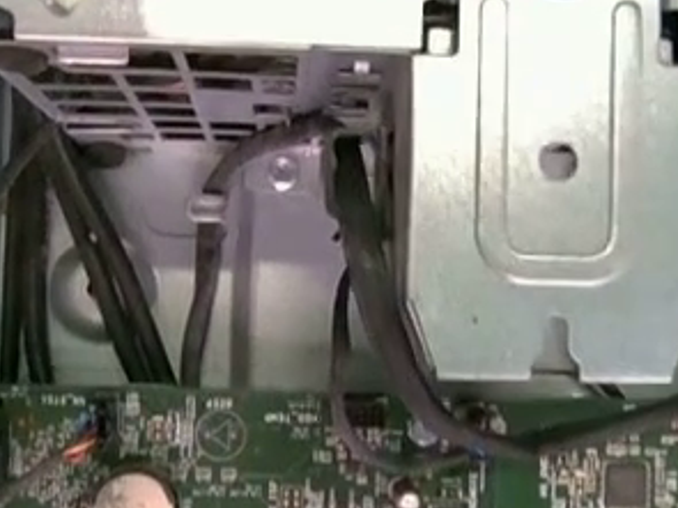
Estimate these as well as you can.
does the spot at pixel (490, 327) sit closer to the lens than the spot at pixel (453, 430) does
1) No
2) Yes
2
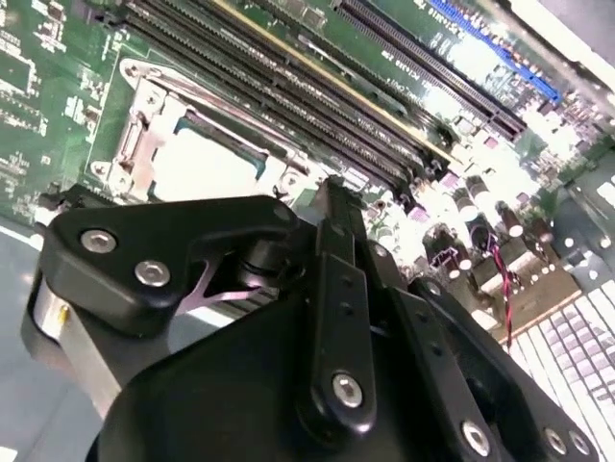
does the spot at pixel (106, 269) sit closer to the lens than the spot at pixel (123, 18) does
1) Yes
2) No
1
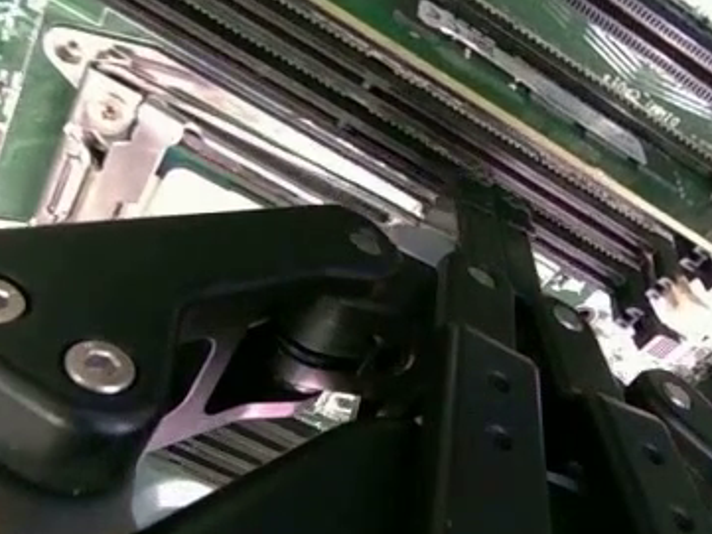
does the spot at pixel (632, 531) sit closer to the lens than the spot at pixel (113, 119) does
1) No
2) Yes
2
